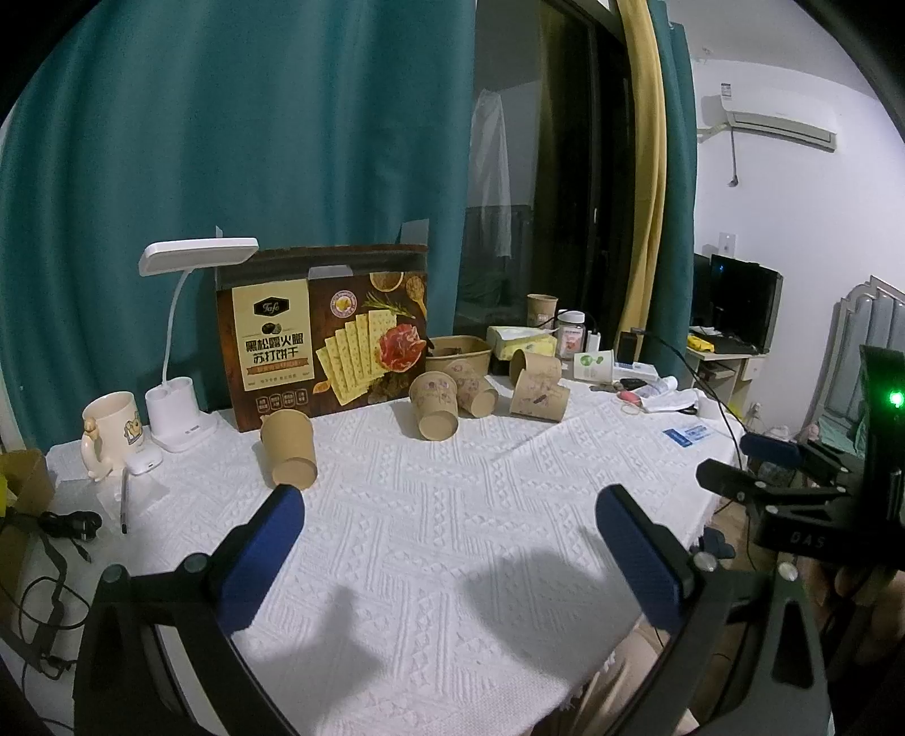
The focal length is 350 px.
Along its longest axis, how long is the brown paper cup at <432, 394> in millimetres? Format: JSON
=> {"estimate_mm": 104}
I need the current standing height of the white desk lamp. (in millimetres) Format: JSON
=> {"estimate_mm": 275}
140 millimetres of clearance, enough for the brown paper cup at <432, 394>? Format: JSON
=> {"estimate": true}
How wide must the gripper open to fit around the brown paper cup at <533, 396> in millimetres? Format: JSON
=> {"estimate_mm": 58}
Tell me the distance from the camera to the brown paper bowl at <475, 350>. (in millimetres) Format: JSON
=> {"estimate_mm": 753}
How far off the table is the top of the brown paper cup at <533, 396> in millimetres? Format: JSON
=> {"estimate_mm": 64}
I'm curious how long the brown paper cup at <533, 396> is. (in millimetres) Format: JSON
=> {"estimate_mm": 84}
